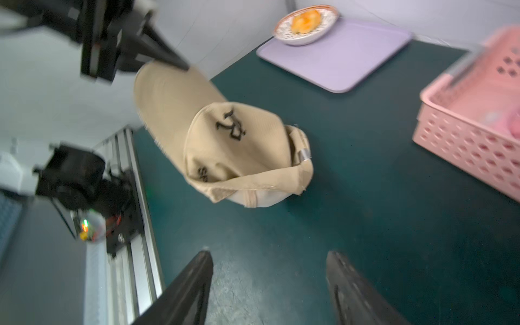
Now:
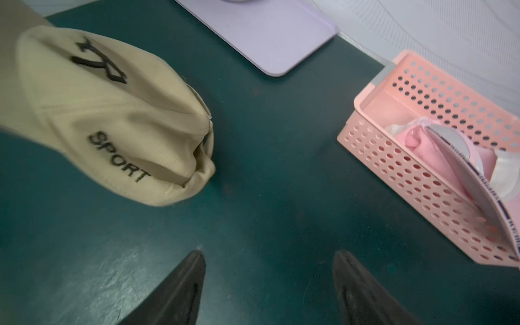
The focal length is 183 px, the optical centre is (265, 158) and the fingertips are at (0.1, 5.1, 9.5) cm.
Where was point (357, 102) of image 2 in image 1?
[424, 95]
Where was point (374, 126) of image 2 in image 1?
[453, 116]
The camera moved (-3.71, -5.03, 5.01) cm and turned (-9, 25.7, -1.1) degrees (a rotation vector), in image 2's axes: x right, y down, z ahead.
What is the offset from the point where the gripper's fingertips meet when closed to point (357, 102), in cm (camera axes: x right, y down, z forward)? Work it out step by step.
Same point in image 1: (424, 95)
Lens distortion: small
Without the rotation = (424, 95) rotated by (9, -25.7, 1.1) degrees = (321, 81)
Shift in x = 321 − 357 = -36 px
Pixels from centre = 321 − 265 = 56 px
Depth = (focal length × move right − pixels from centre × move ahead) ÷ shift = (183 × (-3.71) − 56 × 5.01) ÷ (-36) = (-678.93 − 280.56) ÷ (-36) = -959.49 ÷ (-36) = 26.7 cm
Right of the camera ≈ 13.4 cm
Down from the camera ≈ -7.6 cm
From the fingertips = (right, down, depth) − fingertips = (13.4, -7.6, 26.7) − (0.1, 5.1, 9.5) = (13.3, -12.7, 17.2) cm
Between the fingers? no
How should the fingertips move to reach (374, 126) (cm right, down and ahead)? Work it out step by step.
Same point in image 1: (453, 116)
Lens distortion: small
Without the rotation = (453, 116) rotated by (9, -25.7, 1.1) degrees = (336, 102)
Shift in x = 336 − 374 = -38 px
Pixels from centre = 336 − 265 = 71 px
Depth = (focal length × move right − pixels from centre × move ahead) ÷ shift = (183 × (-3.71) − 71 × 5.01) ÷ (-38) = (-678.93 − 355.71) ÷ (-38) = -1034.64 ÷ (-38) = 27.2 cm
Right of the camera ≈ 16.3 cm
Down from the camera ≈ -4.5 cm
From the fingertips = (right, down, depth) − fingertips = (16.3, -4.5, 27.2) − (0.1, 5.1, 9.5) = (16.2, -9.6, 17.7) cm
Between the fingers? no
